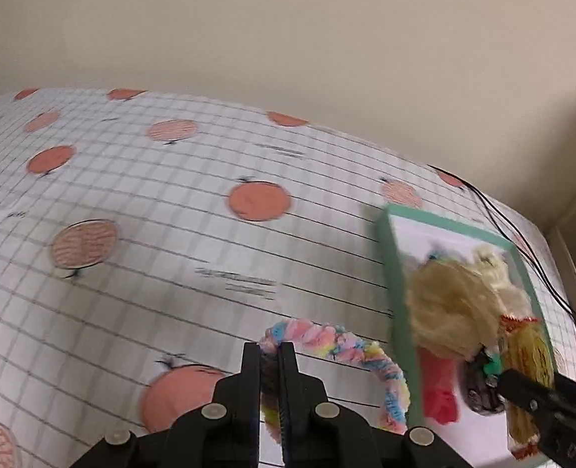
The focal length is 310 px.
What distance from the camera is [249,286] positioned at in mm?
253

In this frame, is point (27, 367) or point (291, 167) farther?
point (291, 167)

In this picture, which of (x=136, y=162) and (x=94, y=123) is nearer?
(x=136, y=162)

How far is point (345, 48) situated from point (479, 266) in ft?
1.222

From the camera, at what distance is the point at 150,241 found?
262 millimetres

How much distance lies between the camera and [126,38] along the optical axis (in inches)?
17.06

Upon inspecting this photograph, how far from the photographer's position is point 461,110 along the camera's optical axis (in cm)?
44.4

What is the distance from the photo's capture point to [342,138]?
1.521ft

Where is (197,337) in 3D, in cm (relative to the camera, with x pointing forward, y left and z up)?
(21.3, 6.8, -7.7)

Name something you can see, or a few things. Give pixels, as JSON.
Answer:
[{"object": "cream mesh puff", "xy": [450, 304]}, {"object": "pastel fuzzy ring", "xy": [344, 344]}]

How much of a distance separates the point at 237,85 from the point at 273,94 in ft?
0.208

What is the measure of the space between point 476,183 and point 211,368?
58.0 cm

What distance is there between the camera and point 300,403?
0.076 meters

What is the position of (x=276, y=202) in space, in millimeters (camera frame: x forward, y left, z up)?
(330, 12, 35)

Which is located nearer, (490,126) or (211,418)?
(211,418)

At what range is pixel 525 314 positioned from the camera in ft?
0.873

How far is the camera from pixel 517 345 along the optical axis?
149 mm

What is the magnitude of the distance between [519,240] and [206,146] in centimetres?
52.3
